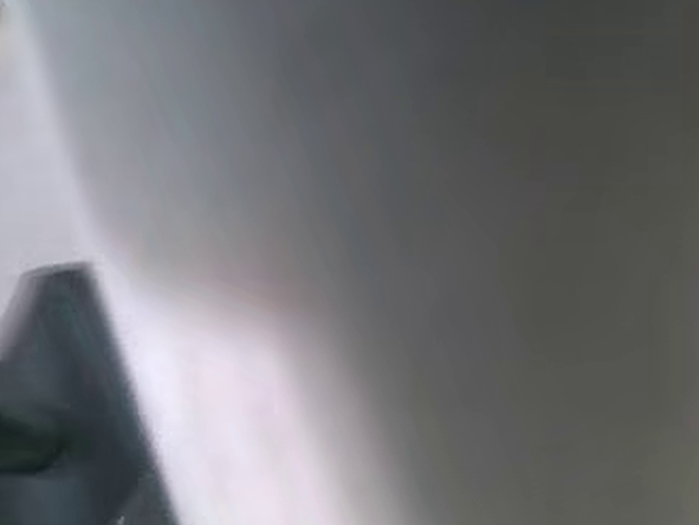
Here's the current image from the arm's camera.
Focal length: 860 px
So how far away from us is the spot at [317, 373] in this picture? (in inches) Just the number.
2.0
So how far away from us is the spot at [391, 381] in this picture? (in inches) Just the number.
1.9
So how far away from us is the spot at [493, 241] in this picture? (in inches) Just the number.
1.7
